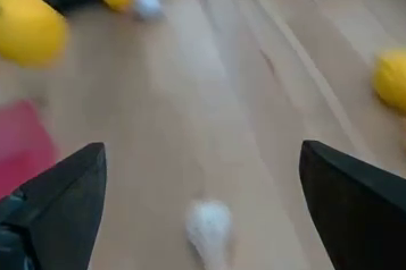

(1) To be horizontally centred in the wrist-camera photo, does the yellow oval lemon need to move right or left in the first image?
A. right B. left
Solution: A
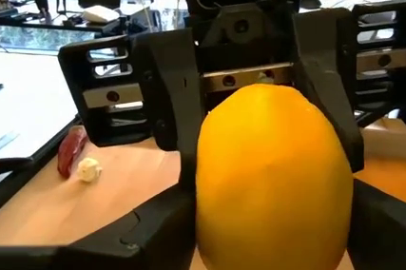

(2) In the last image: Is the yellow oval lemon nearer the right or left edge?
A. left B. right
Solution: B
